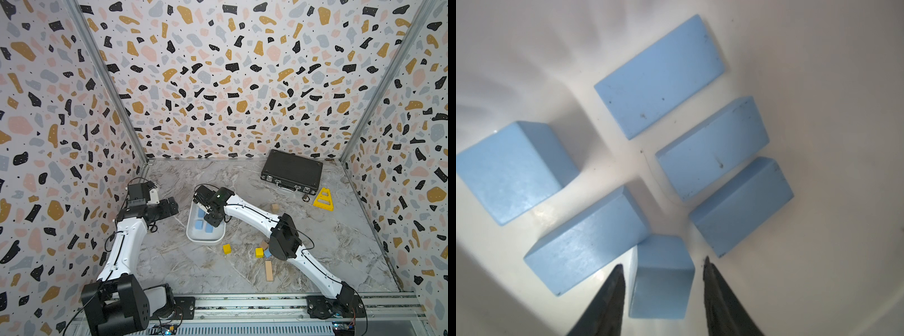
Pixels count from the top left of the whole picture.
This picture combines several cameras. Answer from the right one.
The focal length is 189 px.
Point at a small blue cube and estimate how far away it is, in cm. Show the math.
Location: (663, 284)
Endpoints: (635, 275), (692, 281)
Apparent size = √((692 − 635)² + (281 − 275)²) = 57 px
Physical size ≈ 2.8 cm
Depth = focal length × physical size ÷ apparent size = 189 × 2.8 ÷ 57 = 9.3 cm
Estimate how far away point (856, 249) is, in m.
0.160
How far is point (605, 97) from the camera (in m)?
0.089
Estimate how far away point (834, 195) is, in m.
0.145
